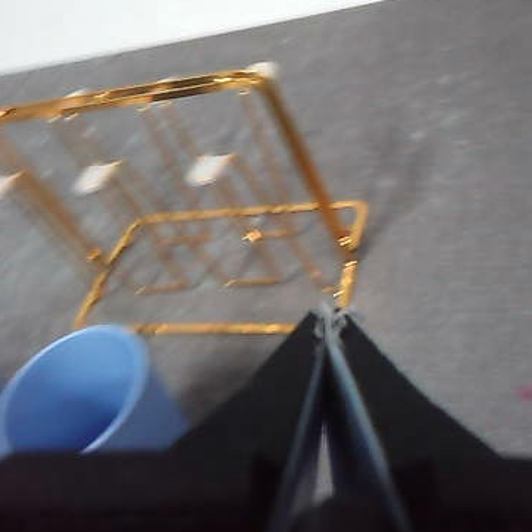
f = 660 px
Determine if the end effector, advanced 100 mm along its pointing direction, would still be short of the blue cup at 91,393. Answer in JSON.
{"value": true}
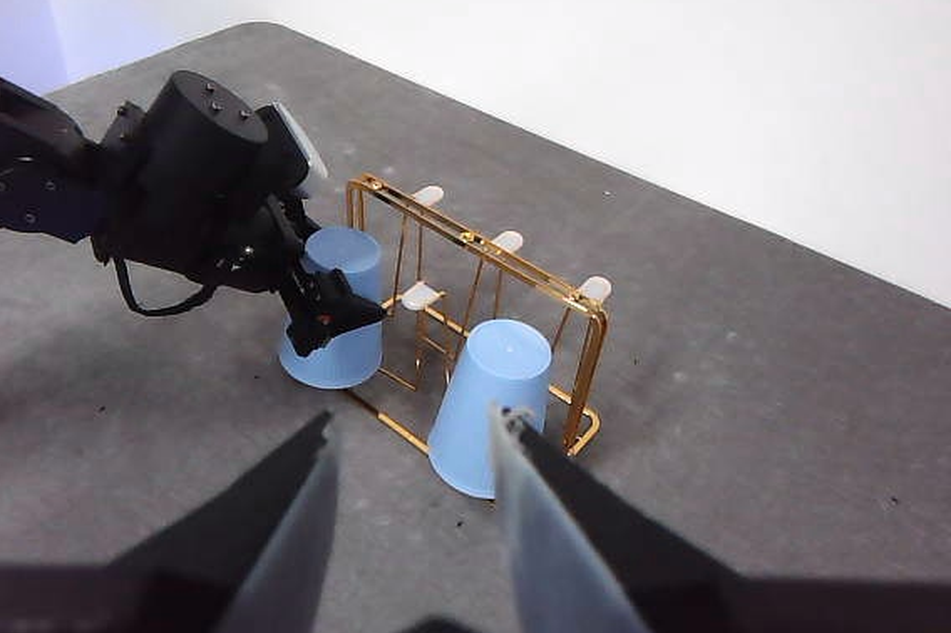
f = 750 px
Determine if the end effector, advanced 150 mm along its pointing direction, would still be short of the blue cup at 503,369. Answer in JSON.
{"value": true}
